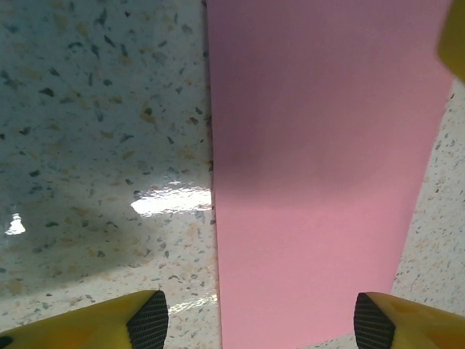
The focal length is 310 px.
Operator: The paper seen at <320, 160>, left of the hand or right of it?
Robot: Right for the paper seen at <320, 160>.
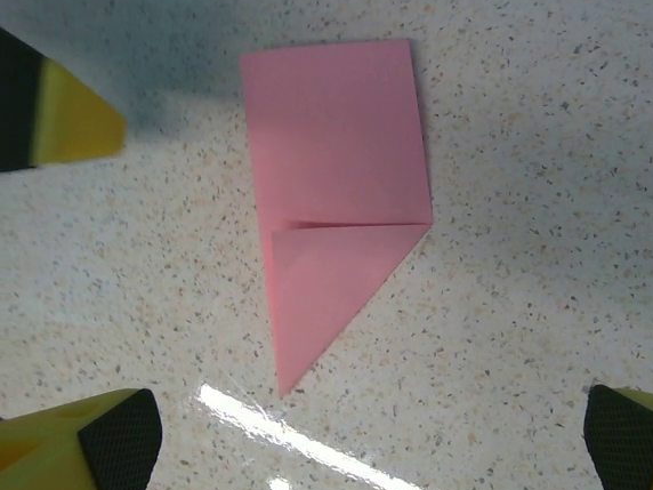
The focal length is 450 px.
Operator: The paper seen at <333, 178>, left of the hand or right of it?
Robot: Left for the paper seen at <333, 178>.
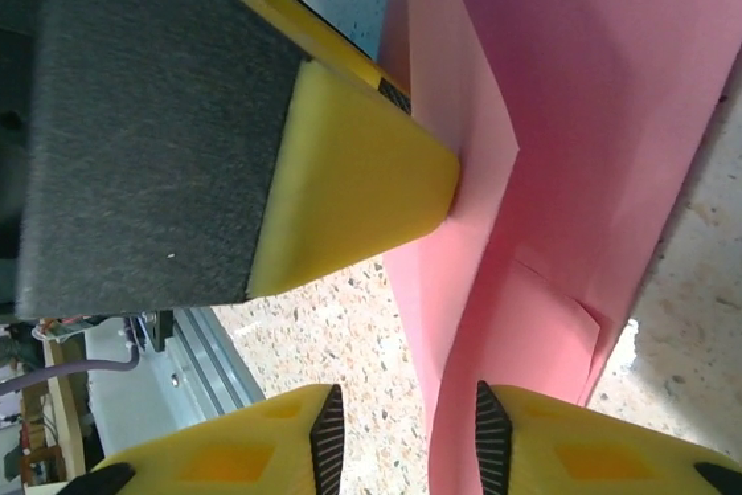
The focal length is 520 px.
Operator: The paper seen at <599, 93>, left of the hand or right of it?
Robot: Right for the paper seen at <599, 93>.
